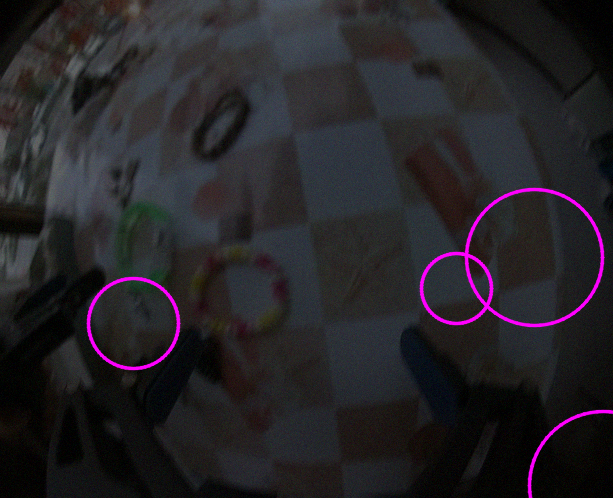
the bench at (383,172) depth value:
14.0 cm
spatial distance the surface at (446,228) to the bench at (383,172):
5.5 cm
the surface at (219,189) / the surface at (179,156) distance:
6.1 cm
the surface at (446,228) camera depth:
13.1 cm
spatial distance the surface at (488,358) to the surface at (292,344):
14.8 cm
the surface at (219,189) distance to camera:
16.4 cm
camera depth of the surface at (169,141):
17.6 cm
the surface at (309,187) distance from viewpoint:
15.0 cm
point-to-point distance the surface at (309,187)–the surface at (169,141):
14.7 cm
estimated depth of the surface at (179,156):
17.3 cm
